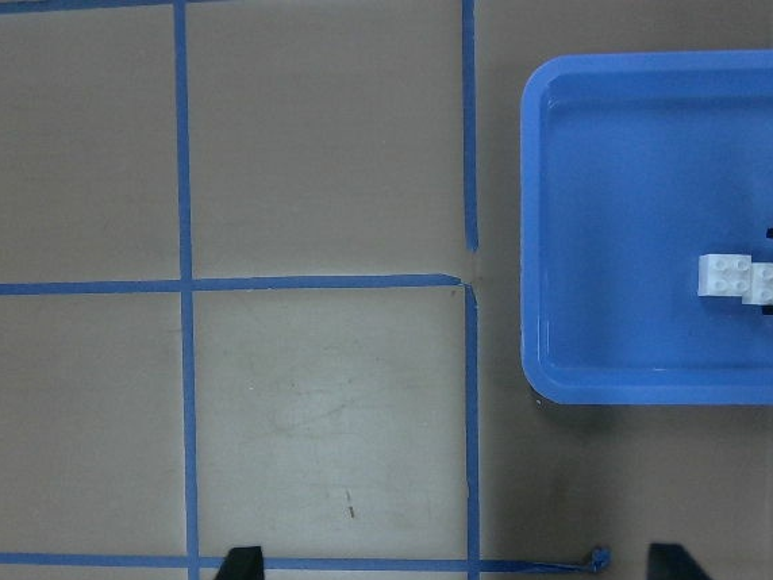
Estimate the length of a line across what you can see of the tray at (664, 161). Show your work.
Actual size ≈ 26.4 cm
Opposite edges: (680, 53), (680, 403)
Size in the image = 403 - 53 = 350 px
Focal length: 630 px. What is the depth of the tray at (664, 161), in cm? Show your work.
Depth = focal length * actual size / size in the image = 630 * 26.4 / 350 = 47.5 cm
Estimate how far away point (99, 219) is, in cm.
53.8
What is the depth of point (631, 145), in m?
0.505
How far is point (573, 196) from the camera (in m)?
0.509
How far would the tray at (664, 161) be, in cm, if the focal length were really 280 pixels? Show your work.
Depth = focal length * actual size / size in the image = 280 * 26.4 / 350 = 21.1 cm
